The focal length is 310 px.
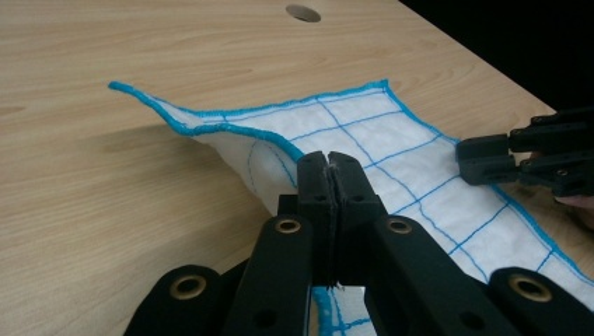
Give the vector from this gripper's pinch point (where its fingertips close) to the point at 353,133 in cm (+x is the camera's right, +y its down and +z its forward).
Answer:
(4.1, -3.9, 16.1)

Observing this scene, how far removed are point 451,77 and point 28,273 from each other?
0.457 metres

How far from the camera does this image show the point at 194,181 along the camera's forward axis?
20.0 cm

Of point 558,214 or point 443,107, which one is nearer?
point 558,214

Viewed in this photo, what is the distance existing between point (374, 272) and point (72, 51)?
29.7 cm

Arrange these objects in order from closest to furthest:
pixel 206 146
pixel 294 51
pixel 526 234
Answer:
pixel 206 146 → pixel 526 234 → pixel 294 51

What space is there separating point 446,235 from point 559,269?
95 mm

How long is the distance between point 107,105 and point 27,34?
0.108 m

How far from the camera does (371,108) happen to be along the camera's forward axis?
1.012 ft

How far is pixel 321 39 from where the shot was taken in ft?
1.235

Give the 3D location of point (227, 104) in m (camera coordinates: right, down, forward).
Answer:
(-0.059, -0.054, 0.257)

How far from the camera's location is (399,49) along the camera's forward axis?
0.418 metres

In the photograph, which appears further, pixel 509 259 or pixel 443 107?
pixel 443 107

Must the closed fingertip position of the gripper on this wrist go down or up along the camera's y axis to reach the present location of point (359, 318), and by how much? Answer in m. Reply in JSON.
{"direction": "down", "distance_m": 0.076}

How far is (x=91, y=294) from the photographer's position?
14.5 cm

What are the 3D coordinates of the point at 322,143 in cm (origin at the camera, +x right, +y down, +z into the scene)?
(2.1, -2.1, 25.5)

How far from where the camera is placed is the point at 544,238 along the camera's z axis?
24.7 cm

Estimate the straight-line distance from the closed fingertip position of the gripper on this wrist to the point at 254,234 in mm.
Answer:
88

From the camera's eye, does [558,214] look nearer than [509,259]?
No

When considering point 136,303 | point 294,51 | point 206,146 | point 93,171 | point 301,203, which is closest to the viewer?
point 301,203

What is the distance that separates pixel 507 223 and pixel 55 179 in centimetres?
32.7

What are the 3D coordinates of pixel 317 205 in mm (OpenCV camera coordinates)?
(5, 10, 81)

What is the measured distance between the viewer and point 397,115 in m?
0.311

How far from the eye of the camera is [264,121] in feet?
0.827

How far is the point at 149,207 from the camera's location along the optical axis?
18.0 cm

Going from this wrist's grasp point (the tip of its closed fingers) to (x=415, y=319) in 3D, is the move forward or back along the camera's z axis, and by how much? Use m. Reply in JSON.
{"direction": "back", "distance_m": 0.061}

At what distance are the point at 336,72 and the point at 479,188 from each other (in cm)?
18.5
